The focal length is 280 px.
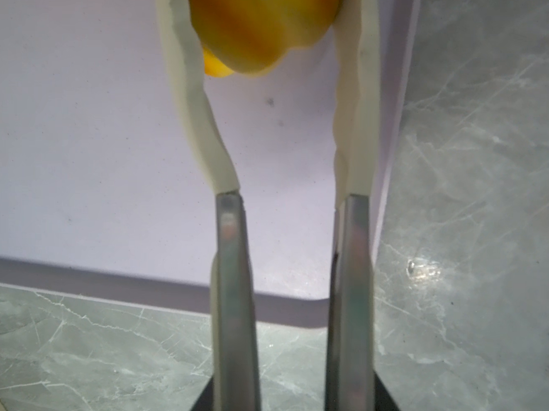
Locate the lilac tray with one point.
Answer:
(48, 140)

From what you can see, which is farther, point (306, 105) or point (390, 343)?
point (390, 343)

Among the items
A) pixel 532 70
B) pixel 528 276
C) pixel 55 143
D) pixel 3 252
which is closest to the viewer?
pixel 532 70

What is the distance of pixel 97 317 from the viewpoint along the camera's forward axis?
21.2 cm

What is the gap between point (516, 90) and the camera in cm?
11.7

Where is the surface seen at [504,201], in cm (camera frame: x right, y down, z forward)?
(11.5, -0.2, 13.2)

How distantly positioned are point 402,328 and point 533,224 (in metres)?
0.087

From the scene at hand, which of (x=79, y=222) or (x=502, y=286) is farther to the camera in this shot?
(x=79, y=222)

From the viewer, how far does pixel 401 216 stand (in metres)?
0.145

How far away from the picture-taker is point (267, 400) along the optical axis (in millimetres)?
208

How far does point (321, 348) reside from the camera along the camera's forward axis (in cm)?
18.2

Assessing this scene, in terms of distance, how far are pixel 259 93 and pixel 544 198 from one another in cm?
14.7

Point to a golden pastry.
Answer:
[254,20]

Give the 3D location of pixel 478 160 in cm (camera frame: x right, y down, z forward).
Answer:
(9.9, -2.0, 12.9)

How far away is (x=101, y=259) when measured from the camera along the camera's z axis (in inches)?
7.44

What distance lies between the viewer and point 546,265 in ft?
0.450

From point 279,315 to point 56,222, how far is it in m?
0.151

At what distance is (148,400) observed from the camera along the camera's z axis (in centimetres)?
23.3

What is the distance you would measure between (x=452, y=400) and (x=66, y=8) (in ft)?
0.995
